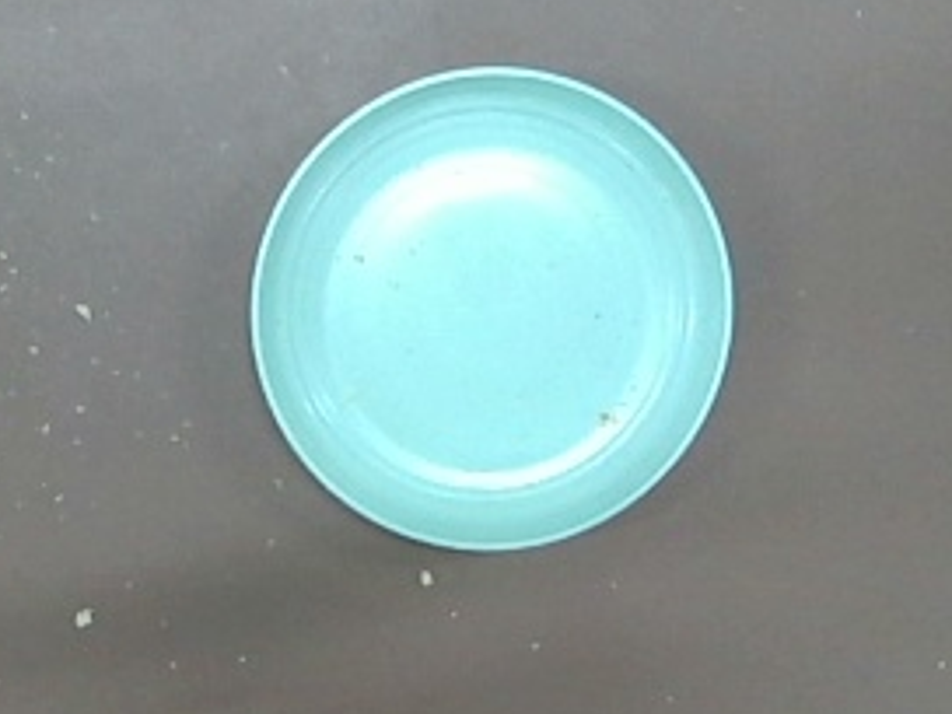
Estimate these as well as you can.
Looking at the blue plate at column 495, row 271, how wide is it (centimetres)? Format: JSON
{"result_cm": 19.8}

